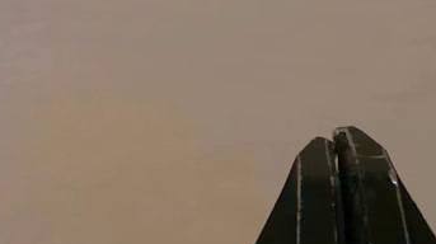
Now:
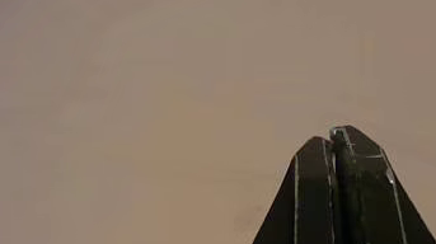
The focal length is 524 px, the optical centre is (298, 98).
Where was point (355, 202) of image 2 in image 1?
on the gripper
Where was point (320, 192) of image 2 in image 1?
on the gripper
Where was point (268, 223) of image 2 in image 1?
on the gripper
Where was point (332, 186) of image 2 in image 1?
on the gripper
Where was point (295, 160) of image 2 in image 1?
on the gripper
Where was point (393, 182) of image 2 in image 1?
on the gripper
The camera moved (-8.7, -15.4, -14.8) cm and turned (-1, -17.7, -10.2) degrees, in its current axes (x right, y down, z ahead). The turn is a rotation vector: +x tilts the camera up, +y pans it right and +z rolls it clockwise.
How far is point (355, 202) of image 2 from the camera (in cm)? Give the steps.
In image 1: it moves with the camera, so can't triangulate
Estimated depth: about 7.8 cm
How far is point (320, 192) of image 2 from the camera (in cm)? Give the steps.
In image 1: it moves with the camera, so can't triangulate
Estimated depth: about 8.2 cm
